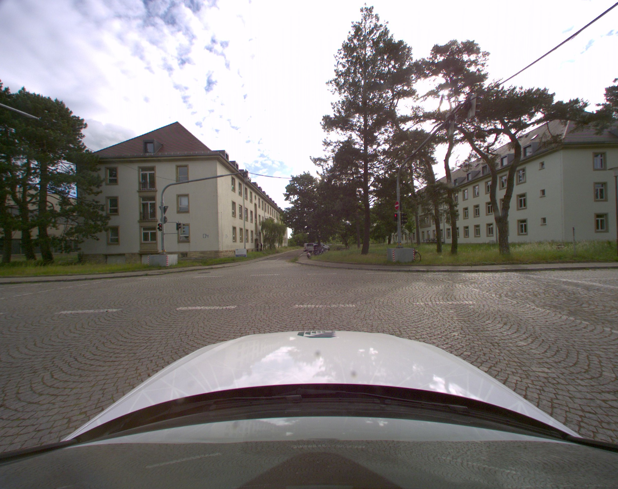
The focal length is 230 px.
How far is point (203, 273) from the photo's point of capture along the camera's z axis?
44.5 feet

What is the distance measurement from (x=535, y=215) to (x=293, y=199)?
3353cm

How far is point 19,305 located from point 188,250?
21.1 m

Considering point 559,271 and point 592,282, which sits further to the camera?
point 559,271

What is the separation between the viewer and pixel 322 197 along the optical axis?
2136cm

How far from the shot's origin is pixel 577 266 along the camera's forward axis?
38.6 feet

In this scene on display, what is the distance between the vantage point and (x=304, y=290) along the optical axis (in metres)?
7.53

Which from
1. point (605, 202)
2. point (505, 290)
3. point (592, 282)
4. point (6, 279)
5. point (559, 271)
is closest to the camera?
point (505, 290)

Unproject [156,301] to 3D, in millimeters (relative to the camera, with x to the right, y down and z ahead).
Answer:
(-4495, 1656, 6638)

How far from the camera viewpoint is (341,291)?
732 cm

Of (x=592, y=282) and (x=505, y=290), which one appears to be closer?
(x=505, y=290)

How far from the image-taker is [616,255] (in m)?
13.7

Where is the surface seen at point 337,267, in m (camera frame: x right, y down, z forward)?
(1.61, 1.60, 15.80)

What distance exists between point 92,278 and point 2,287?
11.0 feet

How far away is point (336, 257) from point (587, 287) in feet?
49.2

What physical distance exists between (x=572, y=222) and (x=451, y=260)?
2430 centimetres

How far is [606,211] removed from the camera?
86.9 feet

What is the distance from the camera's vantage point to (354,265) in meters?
15.9

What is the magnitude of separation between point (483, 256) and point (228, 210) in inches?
1079

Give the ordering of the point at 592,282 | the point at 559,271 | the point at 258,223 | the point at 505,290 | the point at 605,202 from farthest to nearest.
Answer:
1. the point at 258,223
2. the point at 605,202
3. the point at 559,271
4. the point at 592,282
5. the point at 505,290

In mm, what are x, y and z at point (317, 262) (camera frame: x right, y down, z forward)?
(360, 1568, 19164)

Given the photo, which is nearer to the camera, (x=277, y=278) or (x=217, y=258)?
(x=277, y=278)

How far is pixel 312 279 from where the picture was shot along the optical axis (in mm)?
9935
